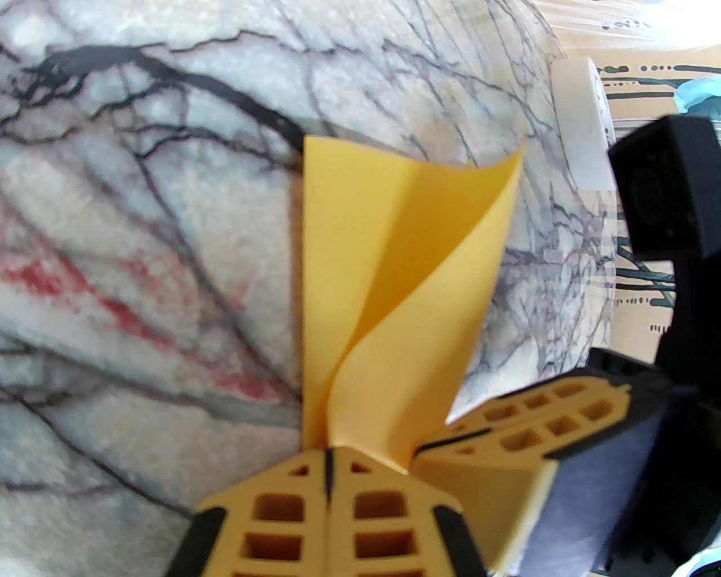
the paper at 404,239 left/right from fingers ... right: 0.027 m
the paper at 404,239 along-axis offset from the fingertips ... 0.032 m
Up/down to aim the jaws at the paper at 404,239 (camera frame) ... up
